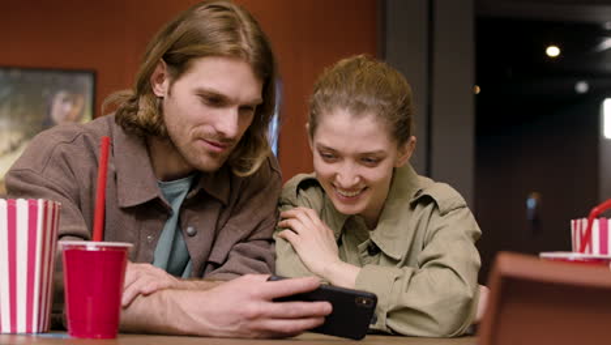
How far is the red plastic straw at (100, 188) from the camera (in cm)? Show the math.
Edges: (104, 136), (97, 241)
Physical size ≈ 14.3 cm
Size in pixels = √((104 - 97)² + (241 - 136)²) = 105 px
Focal length ≈ 1610 px
Depth = focal length · physical size / size in pixels = 1610 · 14.3 / 105 = 219.3 cm
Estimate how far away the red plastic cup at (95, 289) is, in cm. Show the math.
Edges: (95, 241), (95, 338)
Physical size ≈ 12.8 cm
Size in pixels = 338 - 241 = 97 px
Depth = focal length · physical size / size in pixels = 1610 · 12.8 / 97 = 212.5 cm
